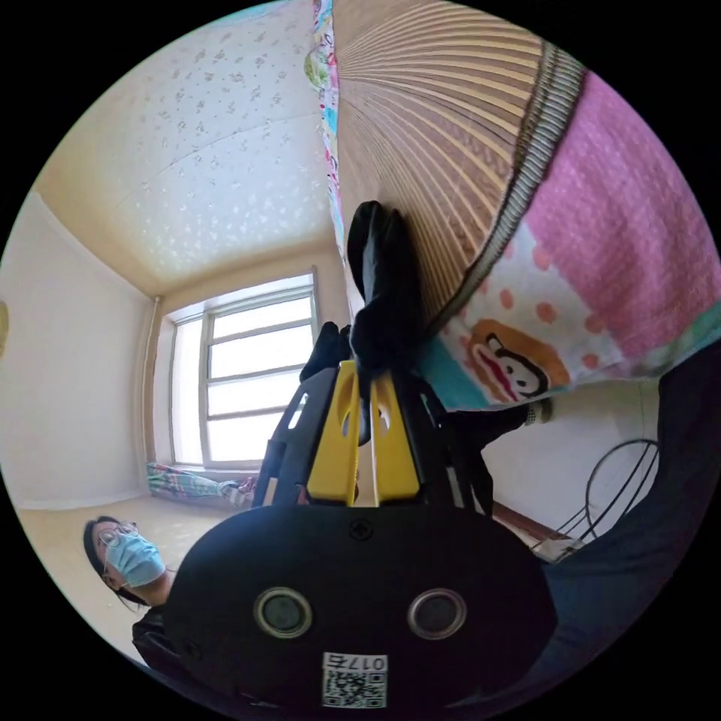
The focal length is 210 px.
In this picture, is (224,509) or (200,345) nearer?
(224,509)

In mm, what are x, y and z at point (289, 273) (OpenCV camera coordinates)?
(-660, -892, 1811)

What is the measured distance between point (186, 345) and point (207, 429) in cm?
104.0

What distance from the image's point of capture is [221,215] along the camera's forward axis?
1185 mm

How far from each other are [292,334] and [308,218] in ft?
3.460

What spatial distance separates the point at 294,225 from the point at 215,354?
1.467 metres

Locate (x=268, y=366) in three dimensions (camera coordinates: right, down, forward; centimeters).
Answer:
(-83.1, -1.4, 182.1)

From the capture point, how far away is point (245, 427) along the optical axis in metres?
1.697

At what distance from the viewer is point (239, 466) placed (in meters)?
1.583

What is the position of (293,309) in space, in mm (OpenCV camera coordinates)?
(-655, -572, 1981)

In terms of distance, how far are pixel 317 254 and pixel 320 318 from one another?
675 millimetres

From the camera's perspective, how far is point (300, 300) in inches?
78.98

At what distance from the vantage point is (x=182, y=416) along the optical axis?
5.775 ft

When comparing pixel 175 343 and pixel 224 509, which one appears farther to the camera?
pixel 175 343

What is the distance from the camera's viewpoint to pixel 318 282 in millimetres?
1770

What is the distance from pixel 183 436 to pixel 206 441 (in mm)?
412

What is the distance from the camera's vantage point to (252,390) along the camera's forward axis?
1.773 m

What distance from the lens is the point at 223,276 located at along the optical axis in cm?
182.0

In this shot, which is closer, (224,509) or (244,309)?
(224,509)

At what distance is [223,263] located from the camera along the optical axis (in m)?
1.705

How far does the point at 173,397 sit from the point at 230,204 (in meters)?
2.039
